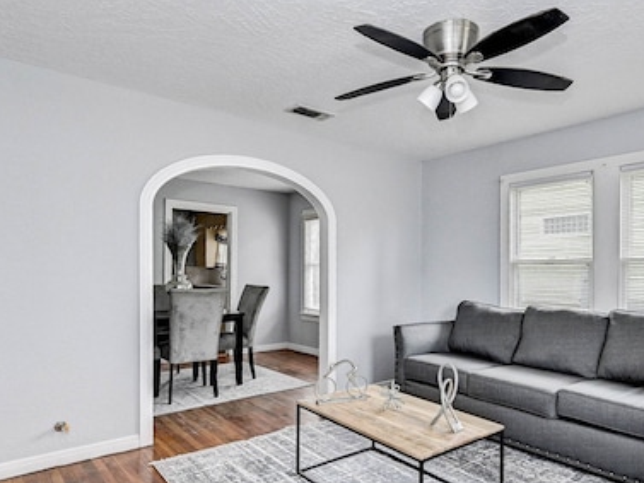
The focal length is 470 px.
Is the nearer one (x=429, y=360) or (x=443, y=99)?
(x=443, y=99)

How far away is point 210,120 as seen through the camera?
3.99m

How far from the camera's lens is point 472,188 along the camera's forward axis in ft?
16.2

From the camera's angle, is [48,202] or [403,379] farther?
[403,379]

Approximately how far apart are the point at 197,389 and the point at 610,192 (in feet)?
14.3

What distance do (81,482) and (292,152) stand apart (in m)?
3.02

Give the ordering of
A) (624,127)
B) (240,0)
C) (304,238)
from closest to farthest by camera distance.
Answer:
(240,0) → (624,127) → (304,238)

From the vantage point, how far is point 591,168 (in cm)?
391

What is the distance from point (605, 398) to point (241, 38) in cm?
303

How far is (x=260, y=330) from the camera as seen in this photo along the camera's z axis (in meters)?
7.31

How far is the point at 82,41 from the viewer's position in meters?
2.92

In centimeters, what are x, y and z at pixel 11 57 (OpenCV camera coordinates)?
(-187, -110, 316)

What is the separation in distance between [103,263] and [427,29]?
2582 mm

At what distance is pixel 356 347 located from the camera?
479 centimetres

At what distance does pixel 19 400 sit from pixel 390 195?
372cm

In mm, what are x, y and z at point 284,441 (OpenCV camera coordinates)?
(-271, 1503, 3463)

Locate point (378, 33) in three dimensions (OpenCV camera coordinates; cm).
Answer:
(24, -85, 201)

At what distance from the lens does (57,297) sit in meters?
3.24

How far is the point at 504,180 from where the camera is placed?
15.1 feet

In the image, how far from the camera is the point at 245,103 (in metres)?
3.82

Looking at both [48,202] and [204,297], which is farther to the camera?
[204,297]

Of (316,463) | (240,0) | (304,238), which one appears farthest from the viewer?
(304,238)

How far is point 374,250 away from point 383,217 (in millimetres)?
380
